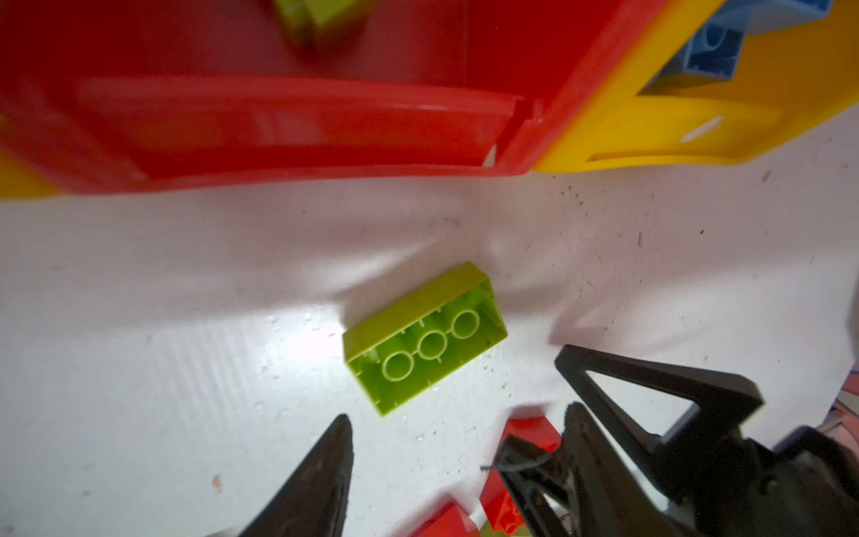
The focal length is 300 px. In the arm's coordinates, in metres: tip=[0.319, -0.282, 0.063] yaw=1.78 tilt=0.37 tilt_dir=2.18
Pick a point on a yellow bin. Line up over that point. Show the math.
Yellow bin: at (651, 130)
Going straight down, the gripper lands at: (403, 370)
Offset right in the picture ≈ 0.082 m
Offset up in the picture ≈ 0.085 m
Picture right, in the arm's axes = (cos(yaw), sin(yaw)) = (cos(1.78), sin(1.78)) = (-0.208, 0.978)
Picture up, in the arm's axes = (-sin(yaw), cos(yaw)) = (-0.978, -0.208)
Move = offset right × picture right + offset up × picture up = 0.082 × (-0.208, 0.978) + 0.085 × (-0.978, -0.208) = (-0.100, 0.063) m
Target = tip + move = (0.319, -0.282) + (-0.100, 0.063) = (0.219, -0.219) m
Distance to move = √((-0.100)² + 0.063²) = 0.118 m
Lined up before moving (within 0.02 m)? 0.118 ≥ 0.02, so no
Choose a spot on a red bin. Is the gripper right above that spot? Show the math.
Red bin: at (298, 121)
Going straight down, the gripper lands at: (403, 370)
Offset right in the picture ≈ -0.027 m
Offset up in the picture ≈ 0.084 m
Picture right, in the arm's axes = (cos(yaw), sin(yaw)) = (cos(1.78), sin(1.78)) = (-0.208, 0.978)
Picture up, in the arm's axes = (-sin(yaw), cos(yaw)) = (-0.978, -0.208)
Move = offset right × picture right + offset up × picture up = -0.027 × (-0.208, 0.978) + 0.084 × (-0.978, -0.208) = (-0.077, -0.044) m
Target = tip + move = (0.319, -0.282) + (-0.077, -0.044) = (0.242, -0.326) m
Distance to move = √((-0.077)² + (-0.044)²) = 0.089 m
Lined up (within 0.02 m)? 0.089 ≥ 0.02, so no
